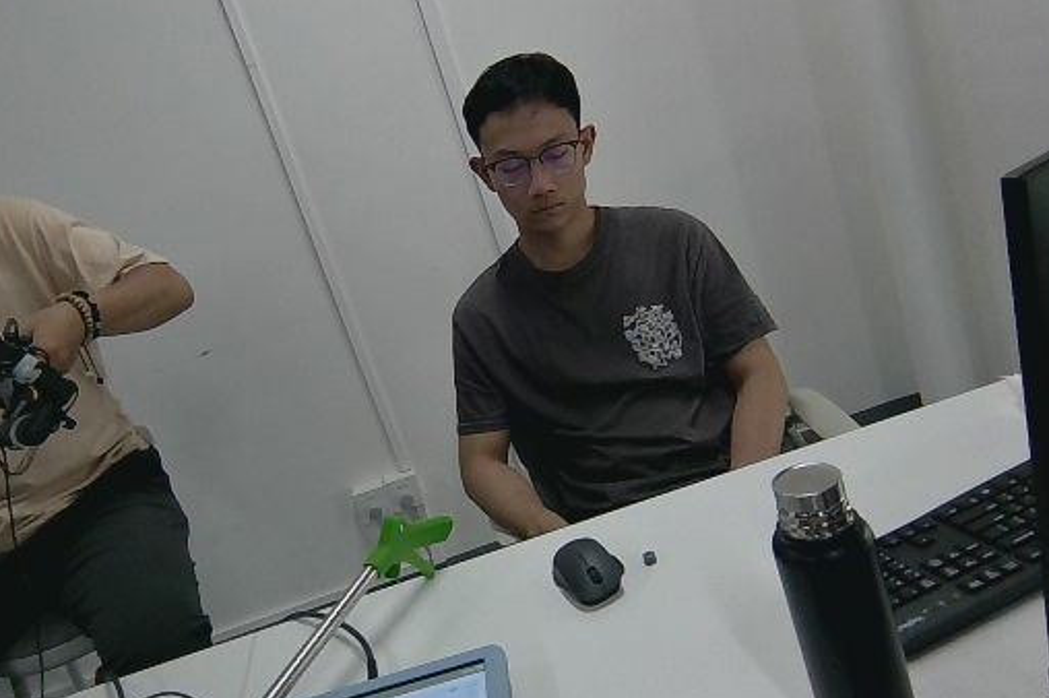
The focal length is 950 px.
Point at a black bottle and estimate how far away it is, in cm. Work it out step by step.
Location: (827, 554)
Edge pixels: (794, 623), (886, 599)
Size in pixels = sqrt((886 - 794)^2 + (623 - 599)^2) = 95 px
Physical size: about 6.6 cm
Depth = focal length * physical size / size in pixels = 950 * 6.6 / 95 = 66.0 cm
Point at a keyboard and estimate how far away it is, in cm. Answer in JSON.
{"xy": [963, 560], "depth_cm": 85.5}
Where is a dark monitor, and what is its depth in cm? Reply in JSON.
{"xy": [1037, 188], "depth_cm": 44.0}
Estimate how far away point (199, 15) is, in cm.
215.9
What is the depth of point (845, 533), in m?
0.68
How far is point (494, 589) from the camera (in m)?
1.12
